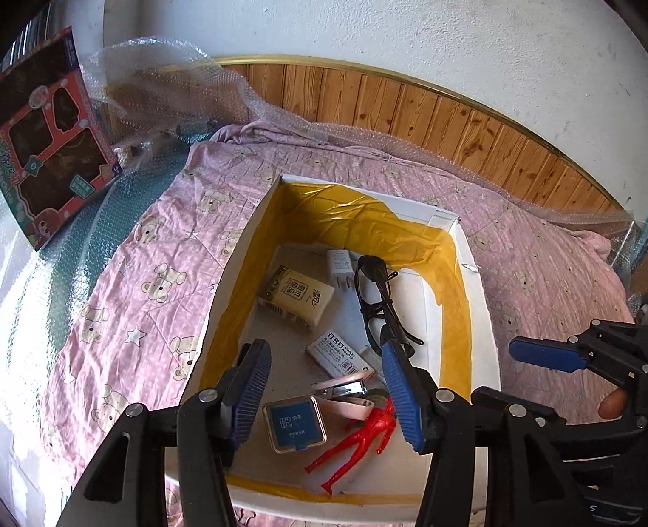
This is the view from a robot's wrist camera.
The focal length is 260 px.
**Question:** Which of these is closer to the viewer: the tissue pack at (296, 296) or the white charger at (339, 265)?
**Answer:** the tissue pack

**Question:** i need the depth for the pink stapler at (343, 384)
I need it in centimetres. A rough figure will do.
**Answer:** about 24 centimetres

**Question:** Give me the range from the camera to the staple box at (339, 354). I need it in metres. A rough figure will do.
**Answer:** about 0.27 metres

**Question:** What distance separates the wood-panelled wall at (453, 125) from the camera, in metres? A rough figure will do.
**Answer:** about 0.53 metres

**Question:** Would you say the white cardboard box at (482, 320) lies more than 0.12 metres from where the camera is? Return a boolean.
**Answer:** true

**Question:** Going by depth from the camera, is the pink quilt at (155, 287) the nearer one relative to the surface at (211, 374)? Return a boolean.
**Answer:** false

